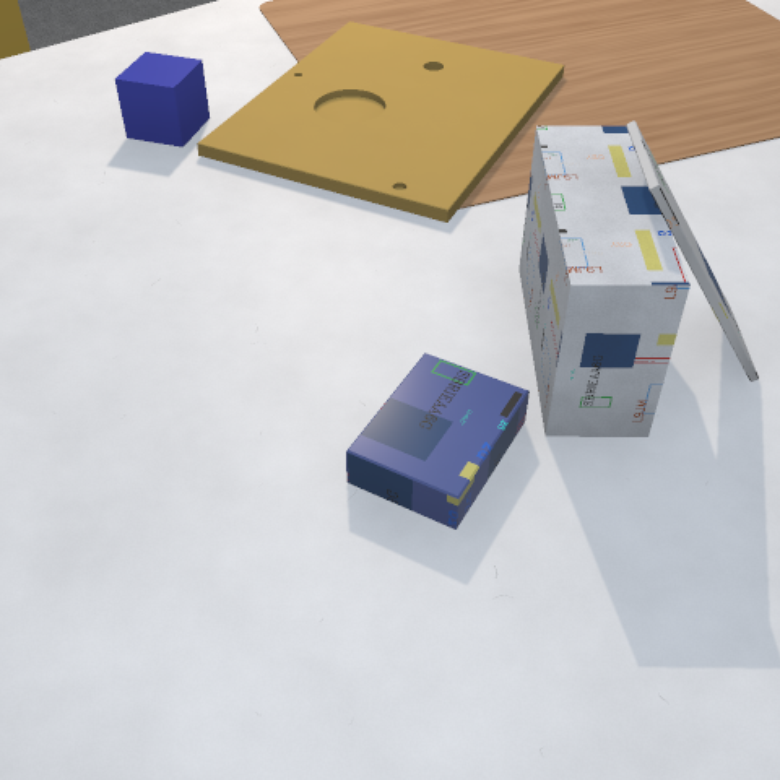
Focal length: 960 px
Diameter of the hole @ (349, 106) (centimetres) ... 4.7
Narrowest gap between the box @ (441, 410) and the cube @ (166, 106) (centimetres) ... 26.2
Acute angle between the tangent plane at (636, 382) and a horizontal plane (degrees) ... 90
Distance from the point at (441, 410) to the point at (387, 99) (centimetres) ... 30.0
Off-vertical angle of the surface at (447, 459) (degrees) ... 90
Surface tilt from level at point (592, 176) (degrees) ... 0
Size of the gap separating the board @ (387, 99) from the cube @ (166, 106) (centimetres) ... 1.6
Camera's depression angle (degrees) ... 44
